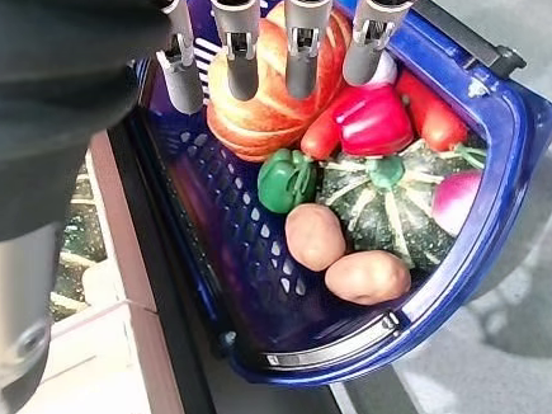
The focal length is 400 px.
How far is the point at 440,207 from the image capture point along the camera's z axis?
0.44 m

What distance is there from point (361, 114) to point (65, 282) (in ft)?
1.15

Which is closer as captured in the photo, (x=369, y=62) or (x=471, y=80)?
(x=369, y=62)

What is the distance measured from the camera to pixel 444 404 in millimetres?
653

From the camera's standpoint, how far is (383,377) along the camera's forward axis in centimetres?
69.4

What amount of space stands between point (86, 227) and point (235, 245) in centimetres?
16.5

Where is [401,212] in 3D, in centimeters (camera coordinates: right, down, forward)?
(15.2, 0.6, 49.8)

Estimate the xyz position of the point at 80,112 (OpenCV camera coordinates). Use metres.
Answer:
(-0.029, -0.014, 0.059)

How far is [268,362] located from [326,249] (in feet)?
0.61

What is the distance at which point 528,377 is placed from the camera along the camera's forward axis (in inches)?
23.66

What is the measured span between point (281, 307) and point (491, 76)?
304mm

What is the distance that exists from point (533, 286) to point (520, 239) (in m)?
0.07

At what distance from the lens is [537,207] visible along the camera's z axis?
1.989ft

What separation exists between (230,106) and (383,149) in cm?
19.3

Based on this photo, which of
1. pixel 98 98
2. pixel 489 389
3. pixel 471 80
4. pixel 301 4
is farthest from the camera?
pixel 489 389

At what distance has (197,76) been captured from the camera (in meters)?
0.16

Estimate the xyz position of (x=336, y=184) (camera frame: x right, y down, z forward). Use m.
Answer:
(0.078, -0.030, 0.527)

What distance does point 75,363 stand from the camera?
17.05 inches

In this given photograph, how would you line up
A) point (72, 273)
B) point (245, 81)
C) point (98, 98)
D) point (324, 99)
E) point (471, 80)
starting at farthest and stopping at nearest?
point (324, 99) > point (72, 273) > point (471, 80) > point (245, 81) > point (98, 98)

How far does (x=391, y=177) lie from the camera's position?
50.2 centimetres

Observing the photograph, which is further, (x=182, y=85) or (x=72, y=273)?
(x=72, y=273)

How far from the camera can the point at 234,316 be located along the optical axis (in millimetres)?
382

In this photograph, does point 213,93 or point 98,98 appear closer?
point 98,98
